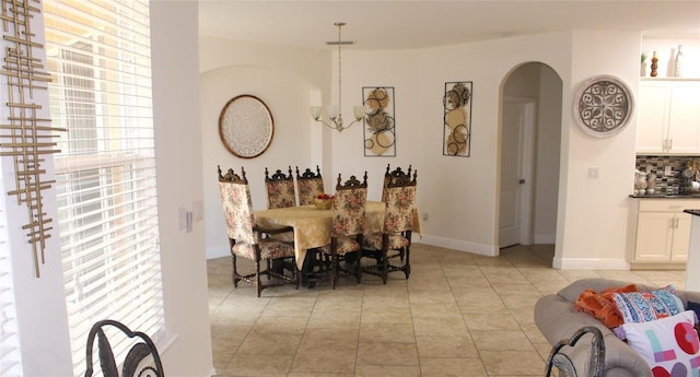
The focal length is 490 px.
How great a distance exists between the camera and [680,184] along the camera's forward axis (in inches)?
233

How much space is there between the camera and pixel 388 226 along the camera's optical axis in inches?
198

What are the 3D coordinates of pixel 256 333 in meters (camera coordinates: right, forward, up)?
(-0.74, 3.91, -1.16)

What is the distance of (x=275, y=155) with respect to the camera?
6.60 meters

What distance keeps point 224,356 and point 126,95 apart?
2176mm

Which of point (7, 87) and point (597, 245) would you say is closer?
point (7, 87)

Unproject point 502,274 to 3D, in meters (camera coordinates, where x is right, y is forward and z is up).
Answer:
(1.70, 5.47, -0.96)

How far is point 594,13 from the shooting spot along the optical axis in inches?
180

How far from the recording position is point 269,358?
137 inches

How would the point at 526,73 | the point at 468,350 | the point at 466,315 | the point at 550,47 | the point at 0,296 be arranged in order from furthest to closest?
the point at 526,73, the point at 550,47, the point at 466,315, the point at 468,350, the point at 0,296

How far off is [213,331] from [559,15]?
4.21m

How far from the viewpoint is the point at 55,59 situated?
1571 millimetres

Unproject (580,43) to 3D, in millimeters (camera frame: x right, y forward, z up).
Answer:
(2497, 5336, 1578)

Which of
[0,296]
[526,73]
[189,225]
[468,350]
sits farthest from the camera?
[526,73]

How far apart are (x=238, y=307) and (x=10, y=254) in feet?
10.9

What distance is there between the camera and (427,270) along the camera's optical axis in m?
5.64

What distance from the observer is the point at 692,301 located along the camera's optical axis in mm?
2477

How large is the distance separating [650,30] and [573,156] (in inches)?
60.6

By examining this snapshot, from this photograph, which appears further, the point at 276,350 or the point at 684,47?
the point at 684,47

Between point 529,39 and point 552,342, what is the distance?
4.23 metres

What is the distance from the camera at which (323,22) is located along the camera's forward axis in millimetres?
4926

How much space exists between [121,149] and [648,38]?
19.2 feet

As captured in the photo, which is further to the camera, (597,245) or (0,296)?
(597,245)
